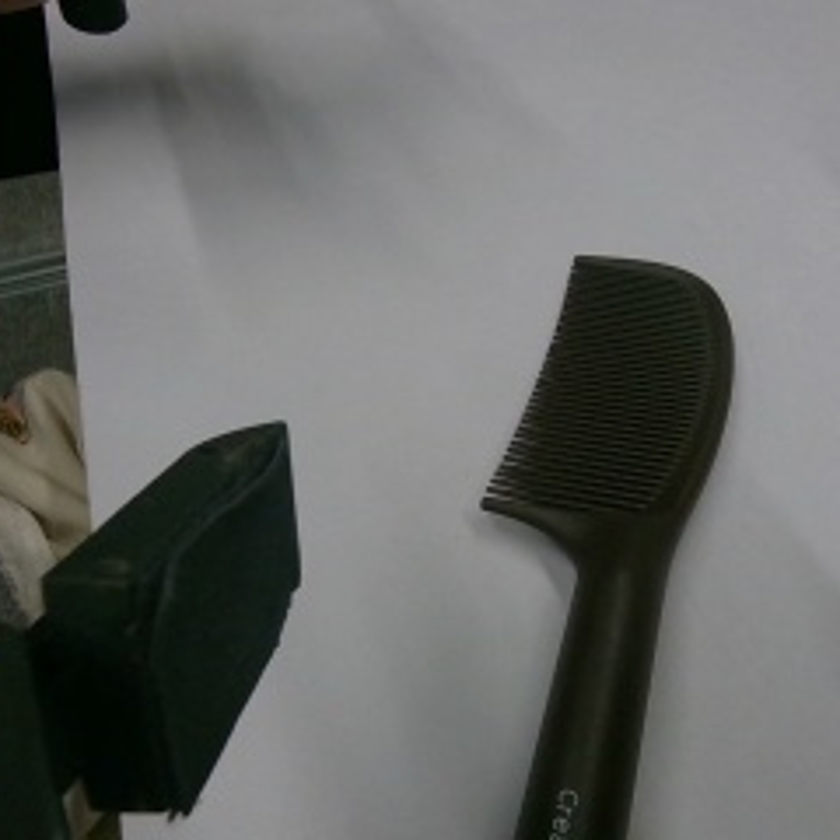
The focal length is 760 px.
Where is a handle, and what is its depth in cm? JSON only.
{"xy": [579, 792], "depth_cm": 12.9}
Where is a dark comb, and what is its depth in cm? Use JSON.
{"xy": [600, 481], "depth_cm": 18.2}
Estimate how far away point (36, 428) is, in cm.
30.7
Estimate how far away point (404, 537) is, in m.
0.182
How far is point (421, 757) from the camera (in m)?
0.150
